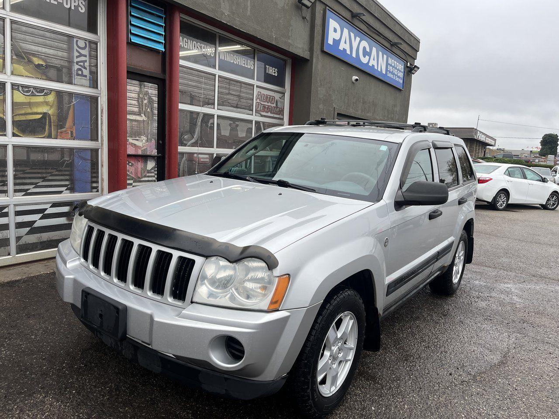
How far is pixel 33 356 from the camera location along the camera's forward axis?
2.79m

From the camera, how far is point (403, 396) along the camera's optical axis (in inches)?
104

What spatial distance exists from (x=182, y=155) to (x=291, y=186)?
4.22 metres

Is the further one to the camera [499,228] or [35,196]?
[499,228]

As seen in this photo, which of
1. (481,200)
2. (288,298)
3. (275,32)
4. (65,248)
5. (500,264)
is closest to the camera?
(288,298)

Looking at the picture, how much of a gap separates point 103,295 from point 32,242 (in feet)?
11.1

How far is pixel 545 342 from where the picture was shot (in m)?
3.62

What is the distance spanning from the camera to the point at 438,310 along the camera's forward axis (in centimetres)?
418

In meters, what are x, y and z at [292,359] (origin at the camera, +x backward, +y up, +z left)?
(-1.97, -0.72, -0.06)

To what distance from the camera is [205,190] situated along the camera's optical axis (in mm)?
2904

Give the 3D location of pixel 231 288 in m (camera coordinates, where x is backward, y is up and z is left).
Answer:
(-1.91, -0.37, 0.22)

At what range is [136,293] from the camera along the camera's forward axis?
208cm

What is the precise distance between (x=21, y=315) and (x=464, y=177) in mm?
4463

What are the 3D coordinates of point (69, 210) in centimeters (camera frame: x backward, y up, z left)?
(-520, -1, 265)

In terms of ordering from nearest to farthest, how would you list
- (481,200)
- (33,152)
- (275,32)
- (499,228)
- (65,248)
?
(65,248)
(33,152)
(275,32)
(499,228)
(481,200)

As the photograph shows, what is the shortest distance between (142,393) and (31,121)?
3.72 m

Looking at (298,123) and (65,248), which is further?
(298,123)

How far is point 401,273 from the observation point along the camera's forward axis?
9.85ft

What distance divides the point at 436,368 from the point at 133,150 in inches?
185

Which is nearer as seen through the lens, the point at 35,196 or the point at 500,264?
the point at 35,196

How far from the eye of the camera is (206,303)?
1912 mm

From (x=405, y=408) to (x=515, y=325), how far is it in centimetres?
205

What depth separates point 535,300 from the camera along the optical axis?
4.70 m
